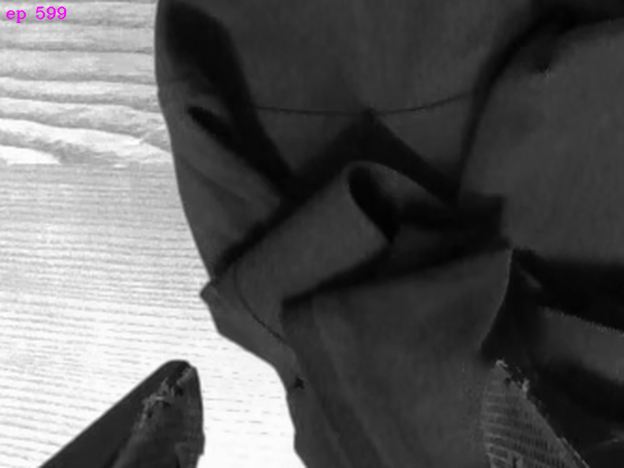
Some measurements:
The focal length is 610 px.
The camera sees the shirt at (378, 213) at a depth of 22.7 cm.
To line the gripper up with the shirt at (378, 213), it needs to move 1.3 cm to the right.
